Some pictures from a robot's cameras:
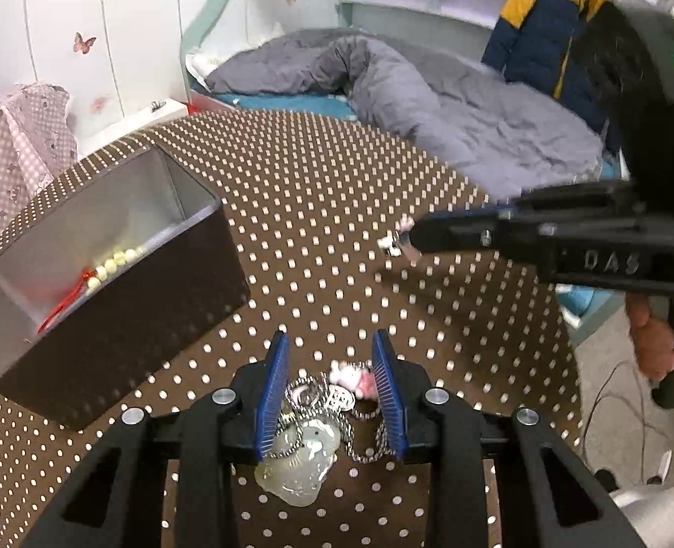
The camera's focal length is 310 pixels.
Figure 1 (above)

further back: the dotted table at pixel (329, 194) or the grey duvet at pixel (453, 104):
The grey duvet.
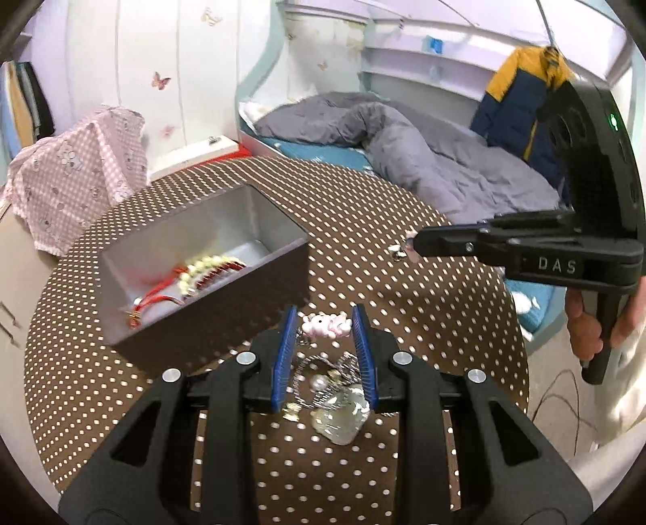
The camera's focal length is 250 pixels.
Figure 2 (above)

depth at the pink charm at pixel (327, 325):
11.8 cm.
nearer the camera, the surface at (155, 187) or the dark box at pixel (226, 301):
The dark box at pixel (226, 301).
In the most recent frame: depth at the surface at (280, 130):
122.2 cm.
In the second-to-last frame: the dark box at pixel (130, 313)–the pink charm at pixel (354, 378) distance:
10.0 cm.
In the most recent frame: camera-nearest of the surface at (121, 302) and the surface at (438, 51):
The surface at (121, 302).
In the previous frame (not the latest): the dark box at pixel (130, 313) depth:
10.5 cm.
